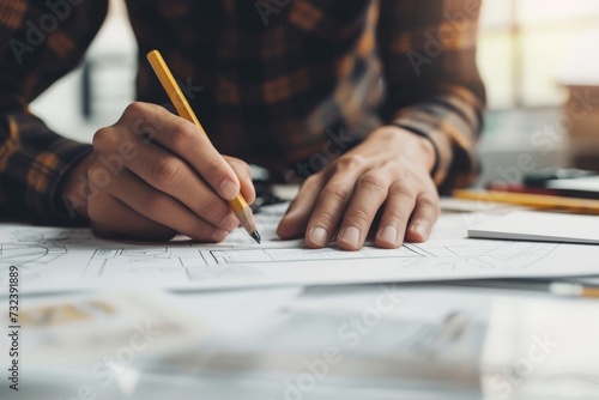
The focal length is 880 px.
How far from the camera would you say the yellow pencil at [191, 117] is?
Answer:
About 593 mm.
